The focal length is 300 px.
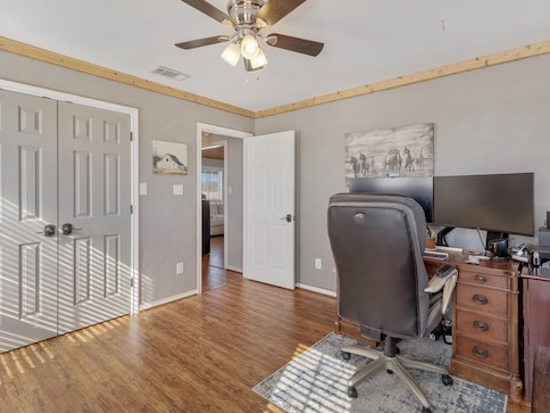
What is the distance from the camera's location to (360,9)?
1886 mm

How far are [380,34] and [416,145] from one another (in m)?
1.18

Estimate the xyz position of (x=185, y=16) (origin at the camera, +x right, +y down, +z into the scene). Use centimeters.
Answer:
(-60, -127, 196)

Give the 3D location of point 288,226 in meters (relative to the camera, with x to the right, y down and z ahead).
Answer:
(0.17, 0.26, 3.86)

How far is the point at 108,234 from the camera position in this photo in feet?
9.55

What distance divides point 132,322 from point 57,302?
66 cm

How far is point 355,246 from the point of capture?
1.72 meters

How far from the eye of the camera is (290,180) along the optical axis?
12.5ft

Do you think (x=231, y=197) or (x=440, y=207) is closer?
(x=440, y=207)

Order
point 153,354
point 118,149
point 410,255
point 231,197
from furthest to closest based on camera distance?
point 231,197
point 118,149
point 153,354
point 410,255

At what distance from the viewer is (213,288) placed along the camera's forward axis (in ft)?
12.9

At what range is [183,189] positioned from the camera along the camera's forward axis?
3.55m

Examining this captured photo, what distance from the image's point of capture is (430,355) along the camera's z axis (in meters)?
2.36

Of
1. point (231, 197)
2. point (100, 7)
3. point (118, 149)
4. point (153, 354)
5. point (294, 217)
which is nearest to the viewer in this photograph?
point (100, 7)

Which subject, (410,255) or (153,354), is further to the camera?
(153,354)

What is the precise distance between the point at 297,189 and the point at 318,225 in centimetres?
57

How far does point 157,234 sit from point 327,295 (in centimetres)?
211

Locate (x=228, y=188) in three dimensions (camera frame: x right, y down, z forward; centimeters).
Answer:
(-74, -30, 482)

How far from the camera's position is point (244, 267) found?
4.37 metres

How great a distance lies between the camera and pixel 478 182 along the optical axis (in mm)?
2327

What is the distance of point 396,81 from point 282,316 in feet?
8.72

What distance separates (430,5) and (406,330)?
1.97 metres

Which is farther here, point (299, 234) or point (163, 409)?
point (299, 234)
